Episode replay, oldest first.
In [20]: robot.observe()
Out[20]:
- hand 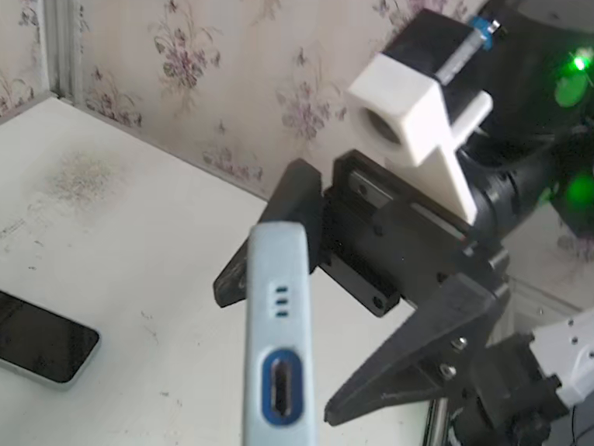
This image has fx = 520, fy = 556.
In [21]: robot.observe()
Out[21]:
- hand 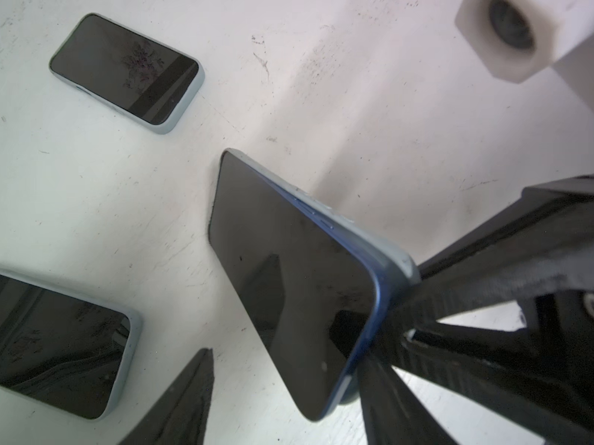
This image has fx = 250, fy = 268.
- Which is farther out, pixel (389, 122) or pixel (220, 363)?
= pixel (389, 122)
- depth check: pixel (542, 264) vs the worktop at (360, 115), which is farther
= worktop at (360, 115)
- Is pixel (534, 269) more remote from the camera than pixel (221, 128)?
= no
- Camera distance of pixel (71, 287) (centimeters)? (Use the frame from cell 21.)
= 20
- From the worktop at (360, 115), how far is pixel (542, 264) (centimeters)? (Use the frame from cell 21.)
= 18
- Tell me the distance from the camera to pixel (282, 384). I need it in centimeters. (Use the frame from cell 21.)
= 18
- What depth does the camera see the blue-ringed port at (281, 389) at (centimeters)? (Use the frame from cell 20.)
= 8
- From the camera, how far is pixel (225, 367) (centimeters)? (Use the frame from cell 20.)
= 58
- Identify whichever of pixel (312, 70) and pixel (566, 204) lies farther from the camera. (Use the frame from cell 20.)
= pixel (312, 70)
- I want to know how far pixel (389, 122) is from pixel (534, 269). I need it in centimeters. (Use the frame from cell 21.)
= 18
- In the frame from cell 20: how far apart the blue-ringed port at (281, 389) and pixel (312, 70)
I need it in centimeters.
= 75
